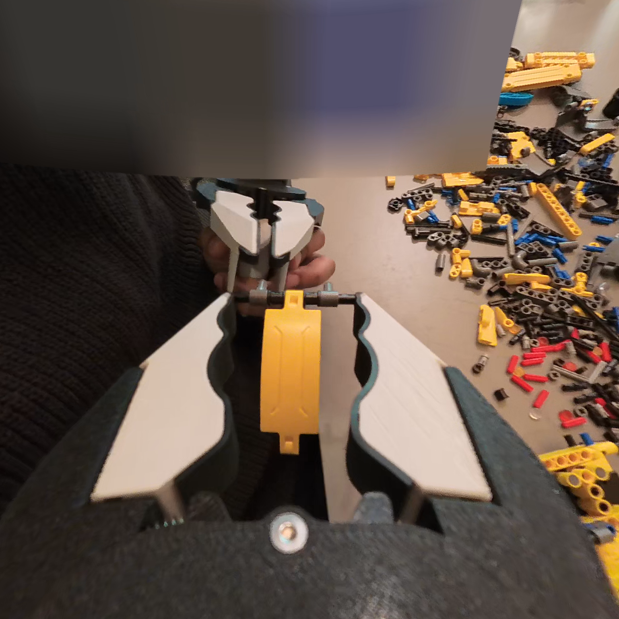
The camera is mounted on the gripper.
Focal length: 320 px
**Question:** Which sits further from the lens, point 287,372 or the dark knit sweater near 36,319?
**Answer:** the dark knit sweater near 36,319

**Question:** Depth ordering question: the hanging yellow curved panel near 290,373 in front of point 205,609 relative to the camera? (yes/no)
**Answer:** no

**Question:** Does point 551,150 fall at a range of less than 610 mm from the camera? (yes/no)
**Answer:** yes

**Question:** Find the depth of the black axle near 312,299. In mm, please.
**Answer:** approximately 146 mm

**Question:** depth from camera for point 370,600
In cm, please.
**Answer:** approximately 4.3 cm

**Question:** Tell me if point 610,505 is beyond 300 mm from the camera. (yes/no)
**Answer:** no

